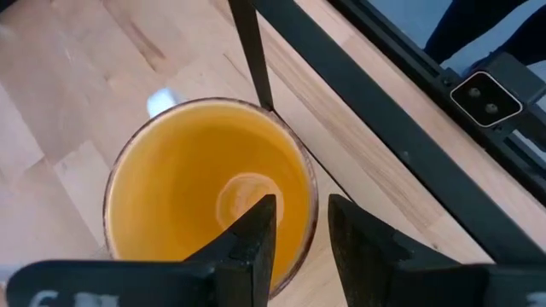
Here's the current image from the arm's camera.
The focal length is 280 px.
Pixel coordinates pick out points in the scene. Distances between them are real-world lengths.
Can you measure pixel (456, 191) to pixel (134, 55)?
326 mm.

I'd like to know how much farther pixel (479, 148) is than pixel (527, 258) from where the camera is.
185 mm.

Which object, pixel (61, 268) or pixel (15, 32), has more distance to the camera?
Pixel (15, 32).

